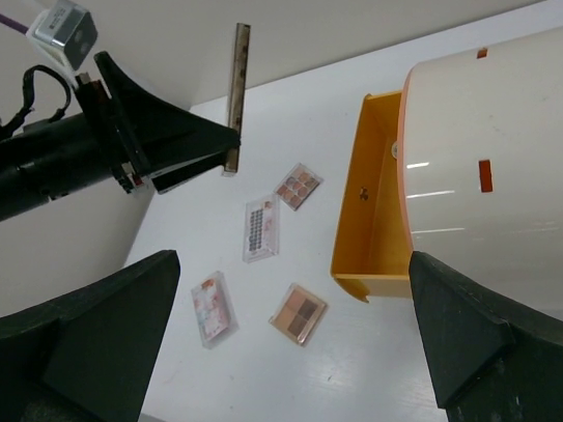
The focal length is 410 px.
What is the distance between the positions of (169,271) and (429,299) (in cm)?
8.8

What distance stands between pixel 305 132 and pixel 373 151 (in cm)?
31.5

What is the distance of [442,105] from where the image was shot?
293 millimetres

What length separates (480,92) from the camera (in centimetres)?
27.9

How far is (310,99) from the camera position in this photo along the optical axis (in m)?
0.803

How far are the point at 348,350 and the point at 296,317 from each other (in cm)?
9.8

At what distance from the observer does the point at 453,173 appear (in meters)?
0.273

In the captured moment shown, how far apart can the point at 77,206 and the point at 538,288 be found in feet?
2.882

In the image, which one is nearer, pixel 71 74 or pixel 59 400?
pixel 59 400

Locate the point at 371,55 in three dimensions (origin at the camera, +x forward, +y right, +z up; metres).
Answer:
(0.758, 0.171, 0.295)

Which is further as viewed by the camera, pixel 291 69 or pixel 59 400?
pixel 291 69

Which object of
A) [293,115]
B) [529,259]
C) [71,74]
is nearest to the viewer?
[529,259]

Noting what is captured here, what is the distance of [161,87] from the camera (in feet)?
3.417

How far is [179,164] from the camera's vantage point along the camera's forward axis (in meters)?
0.328

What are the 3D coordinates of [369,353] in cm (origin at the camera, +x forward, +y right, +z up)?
(49.9, 11.0, -17.6)

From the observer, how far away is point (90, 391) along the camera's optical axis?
9.5 cm

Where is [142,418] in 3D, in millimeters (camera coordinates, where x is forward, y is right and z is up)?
(670, -224, -336)

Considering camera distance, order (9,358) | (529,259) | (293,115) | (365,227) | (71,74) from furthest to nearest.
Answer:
1. (293,115)
2. (365,227)
3. (71,74)
4. (529,259)
5. (9,358)

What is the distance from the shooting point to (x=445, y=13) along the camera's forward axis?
668mm

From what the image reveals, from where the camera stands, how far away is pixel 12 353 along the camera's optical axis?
0.235ft

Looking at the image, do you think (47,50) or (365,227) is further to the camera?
(365,227)

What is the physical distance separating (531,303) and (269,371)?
379 mm

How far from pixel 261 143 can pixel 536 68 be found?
60.4 cm
